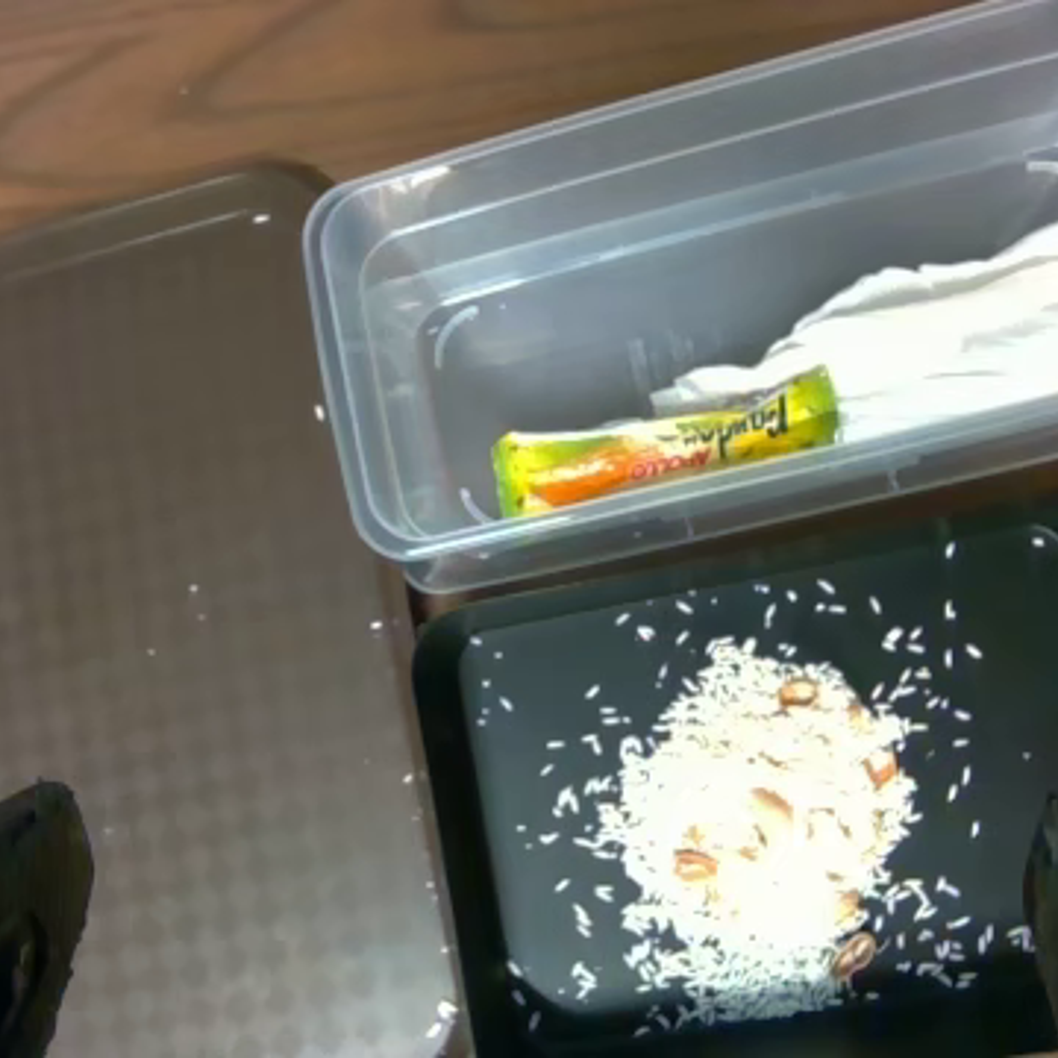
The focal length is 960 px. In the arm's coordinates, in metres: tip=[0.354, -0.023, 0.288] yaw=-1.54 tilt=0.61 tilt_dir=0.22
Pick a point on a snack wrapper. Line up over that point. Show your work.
Snack wrapper: pixel (556, 468)
Going straight down, the gripper lands at: (645, 733)
Error right in the picture ~ -0.032 m
Error up in the picture ~ 0.101 m
Picture right, in the arm's axes = (cos(yaw), sin(yaw)) = (cos(-1.54), sin(-1.54)) = (0.031, -1.000)
Picture up, in the arm's axes = (-sin(yaw), cos(yaw)) = (1.000, 0.031)
Move = error right * picture right + error up * picture up = -0.032 * (0.031, -1.000) + 0.101 * (1.000, 0.031) = (0.100, 0.035) m
New position = tip + move = (0.354, -0.023) + (0.100, 0.035) = (0.454, 0.012) m
Length of the move = sqrt(0.100**2 + 0.035**2) = 0.106 m
Lined up before the move (within 0.02 m)? 0.106 >= 0.02, so no
